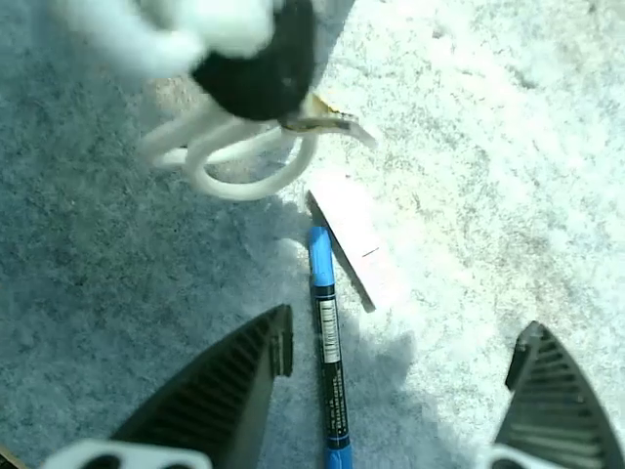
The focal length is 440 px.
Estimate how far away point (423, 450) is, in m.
0.208
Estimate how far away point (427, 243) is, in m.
0.198
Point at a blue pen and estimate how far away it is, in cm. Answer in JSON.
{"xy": [319, 246], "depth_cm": 19.1}
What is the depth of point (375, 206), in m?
0.196
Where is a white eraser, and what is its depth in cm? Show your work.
Location: (344, 202)
Edges: (327, 172), (398, 301)
Apparent size = √((398 − 327)² + (301 − 172)²) = 147 px
True size ≈ 6.6 cm
Distance from the camera = focal length × true size ÷ apparent size = 440 × 6.6 ÷ 147 = 19.8 cm
